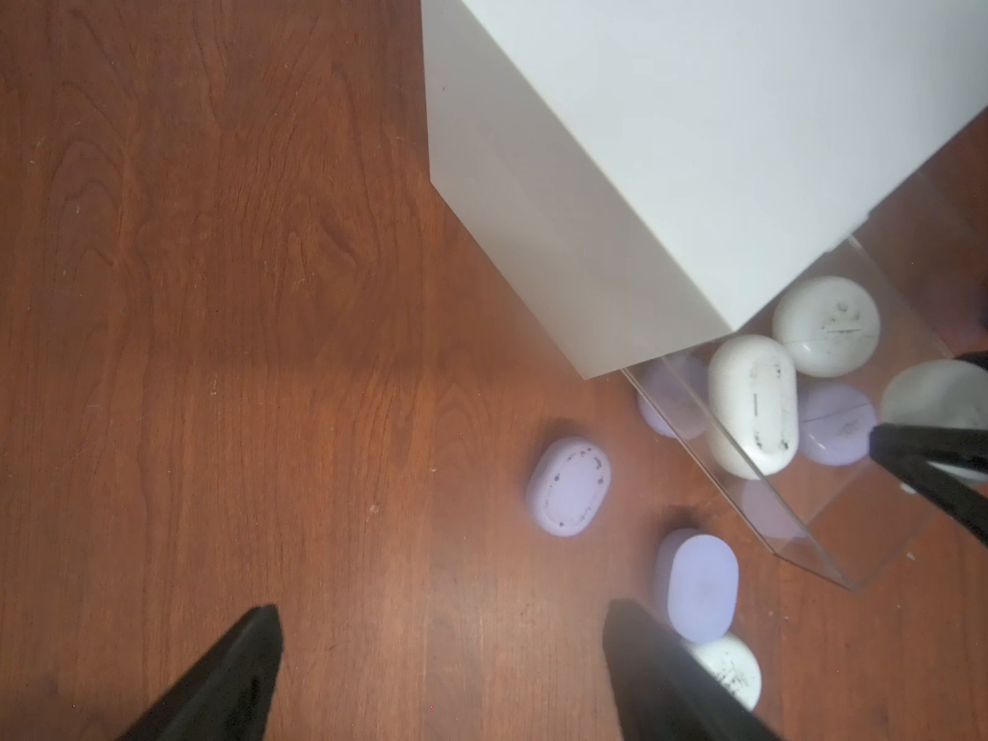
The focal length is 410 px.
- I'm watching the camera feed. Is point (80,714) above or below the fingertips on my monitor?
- below
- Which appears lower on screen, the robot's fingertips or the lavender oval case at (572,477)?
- the robot's fingertips
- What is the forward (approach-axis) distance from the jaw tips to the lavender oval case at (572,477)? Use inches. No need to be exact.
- 5 in
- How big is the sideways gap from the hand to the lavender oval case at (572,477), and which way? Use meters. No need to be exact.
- right by 0.07 m
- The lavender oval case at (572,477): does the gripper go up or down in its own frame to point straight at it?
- down
